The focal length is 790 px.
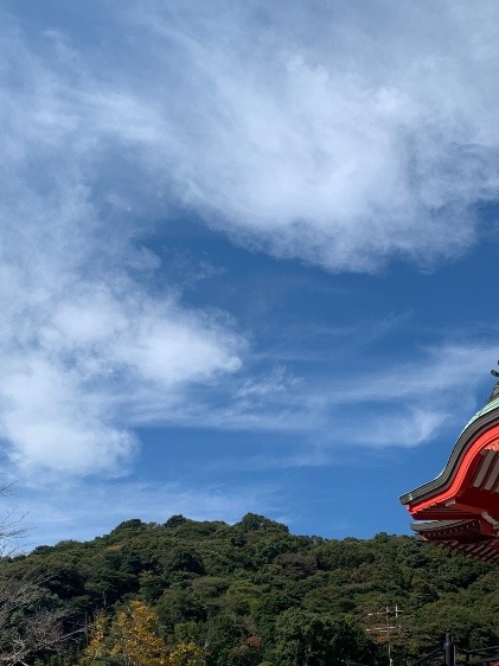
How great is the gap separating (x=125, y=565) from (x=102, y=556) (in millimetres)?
3752

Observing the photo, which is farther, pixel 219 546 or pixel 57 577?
pixel 219 546

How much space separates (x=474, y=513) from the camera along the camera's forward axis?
526 inches

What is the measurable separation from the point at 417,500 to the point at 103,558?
2321 inches

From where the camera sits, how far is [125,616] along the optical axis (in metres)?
25.6

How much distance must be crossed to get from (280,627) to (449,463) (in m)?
40.9

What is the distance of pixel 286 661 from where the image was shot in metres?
47.1

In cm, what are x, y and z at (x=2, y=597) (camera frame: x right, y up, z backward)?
(-595, -642, -1911)

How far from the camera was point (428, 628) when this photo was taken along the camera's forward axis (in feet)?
167

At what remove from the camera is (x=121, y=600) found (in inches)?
2320

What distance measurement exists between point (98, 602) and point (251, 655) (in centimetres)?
1592

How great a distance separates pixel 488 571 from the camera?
63.7 m

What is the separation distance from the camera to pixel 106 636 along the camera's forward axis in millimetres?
29418

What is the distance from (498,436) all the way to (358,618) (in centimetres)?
4945

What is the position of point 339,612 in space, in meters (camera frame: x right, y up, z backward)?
(6.76, -21.01, -58.00)

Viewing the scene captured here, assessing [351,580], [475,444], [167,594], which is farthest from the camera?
[351,580]

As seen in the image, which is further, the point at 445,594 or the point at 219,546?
the point at 219,546

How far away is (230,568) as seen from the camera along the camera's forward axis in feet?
234

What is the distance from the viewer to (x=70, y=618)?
5312cm

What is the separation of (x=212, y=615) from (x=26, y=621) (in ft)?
115

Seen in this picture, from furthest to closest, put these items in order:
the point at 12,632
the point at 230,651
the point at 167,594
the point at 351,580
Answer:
the point at 351,580 > the point at 167,594 > the point at 230,651 > the point at 12,632

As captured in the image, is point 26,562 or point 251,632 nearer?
point 251,632

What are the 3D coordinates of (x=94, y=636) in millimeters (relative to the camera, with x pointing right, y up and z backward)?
(-5333, -10482, -26970)
